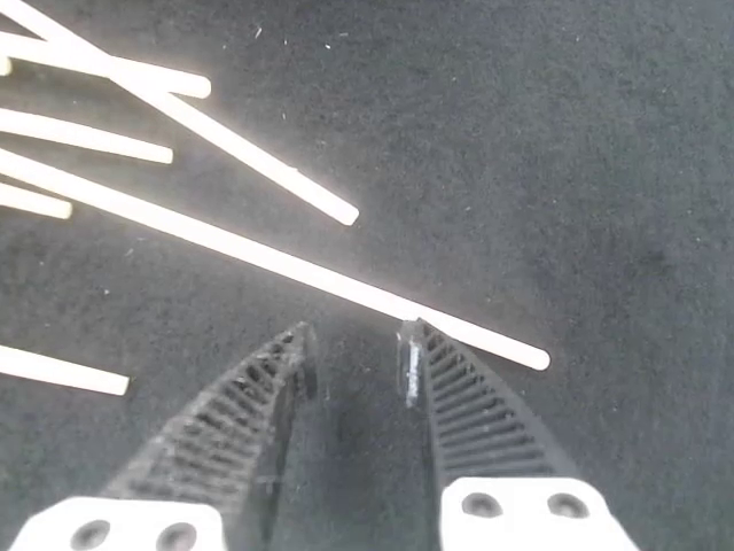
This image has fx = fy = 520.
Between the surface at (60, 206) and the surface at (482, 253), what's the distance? 12.1 centimeters
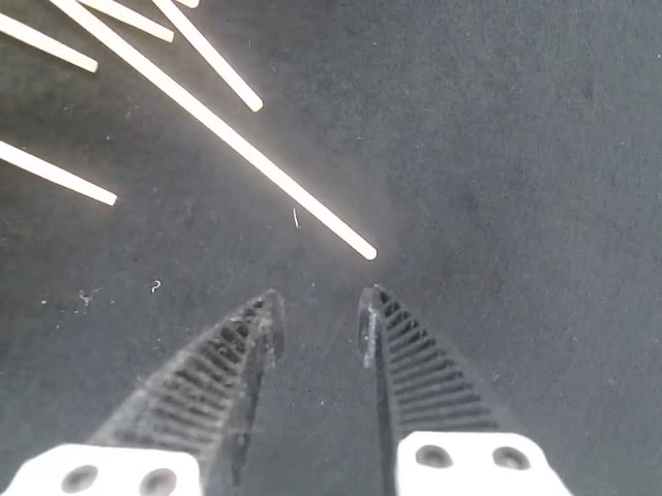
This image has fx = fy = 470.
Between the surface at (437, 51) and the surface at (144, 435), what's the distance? 20.8 centimeters
